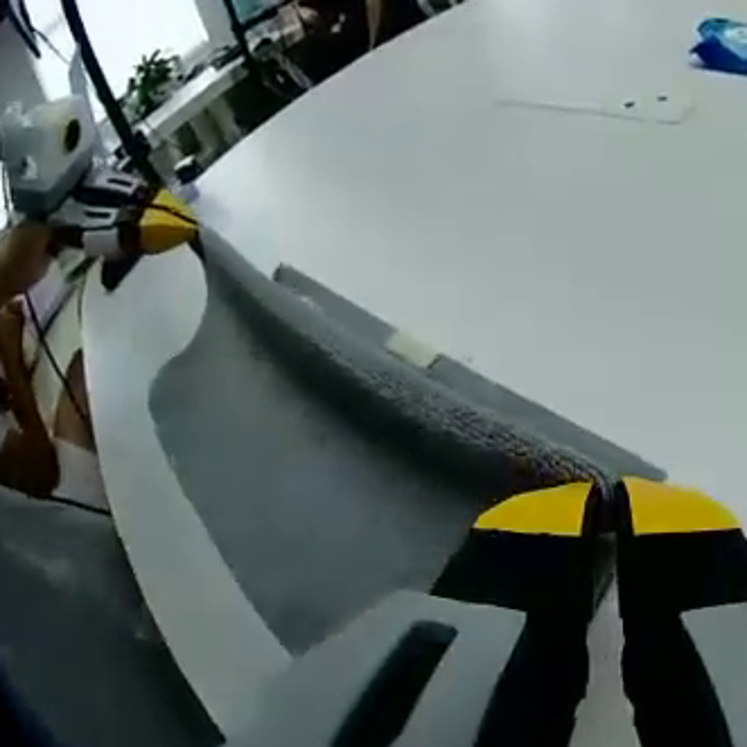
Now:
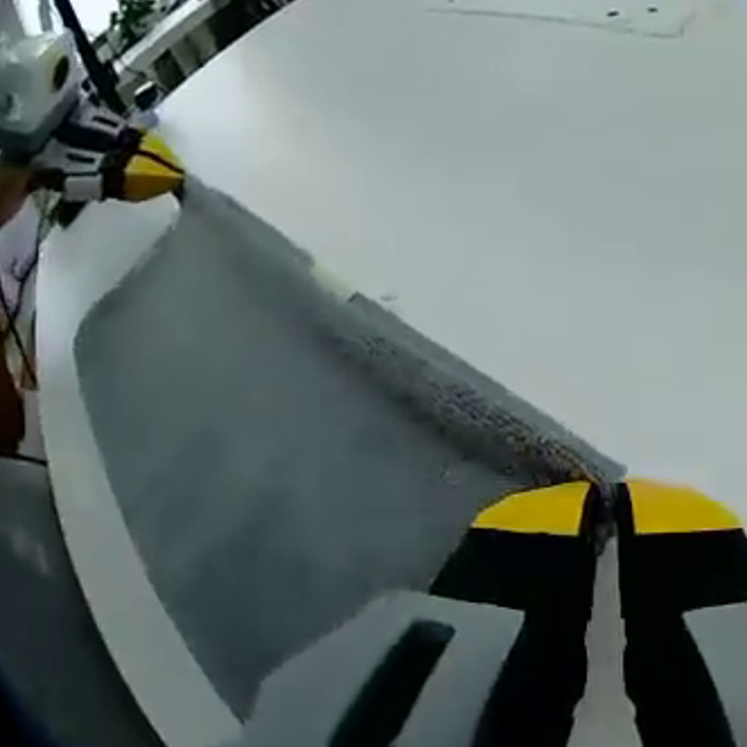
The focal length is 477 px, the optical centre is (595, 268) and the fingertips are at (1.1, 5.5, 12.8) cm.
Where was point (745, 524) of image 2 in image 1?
[743, 524]
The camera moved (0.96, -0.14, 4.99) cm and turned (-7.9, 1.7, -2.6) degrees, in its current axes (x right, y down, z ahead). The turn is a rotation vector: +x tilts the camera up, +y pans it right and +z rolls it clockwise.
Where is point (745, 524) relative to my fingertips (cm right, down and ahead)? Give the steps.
Same point in image 1: (743, 524)
Lens distortion: too large to triangulate
Estimated depth ~ 13.3 cm
Right of the camera ~ 4.9 cm
Down from the camera ~ 8.3 cm
Offset = (right, down, depth) - fingertips = (4.9, 8.3, 13.3) - (1.1, 5.5, 12.8) = (3.8, 2.8, 0.5) cm
Would the fingertips close on that exact spot? no
